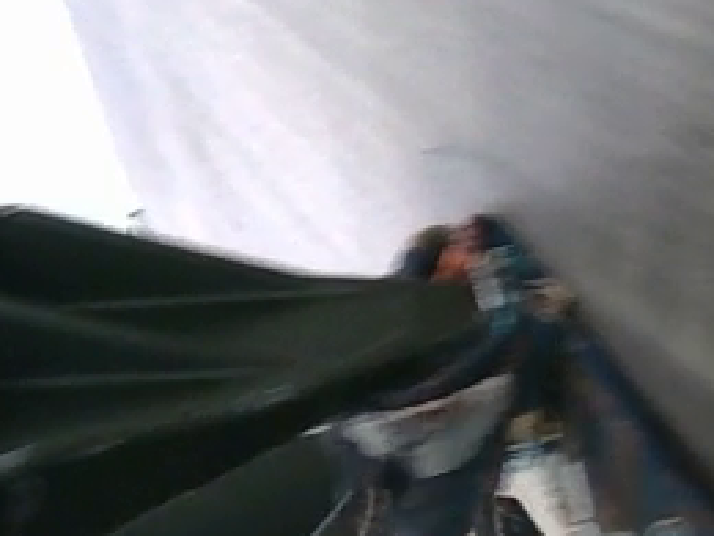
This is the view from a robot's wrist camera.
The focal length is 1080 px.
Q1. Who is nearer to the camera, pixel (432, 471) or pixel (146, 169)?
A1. pixel (432, 471)

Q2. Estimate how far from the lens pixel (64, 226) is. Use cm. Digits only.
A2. 17.3

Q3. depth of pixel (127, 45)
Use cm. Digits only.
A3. 48.1

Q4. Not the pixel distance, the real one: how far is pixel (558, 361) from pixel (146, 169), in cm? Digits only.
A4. 45.5

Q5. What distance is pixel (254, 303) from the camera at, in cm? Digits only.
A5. 16.5

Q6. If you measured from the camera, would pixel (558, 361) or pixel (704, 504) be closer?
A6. pixel (704, 504)

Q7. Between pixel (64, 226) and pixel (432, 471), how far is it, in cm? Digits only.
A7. 6.9

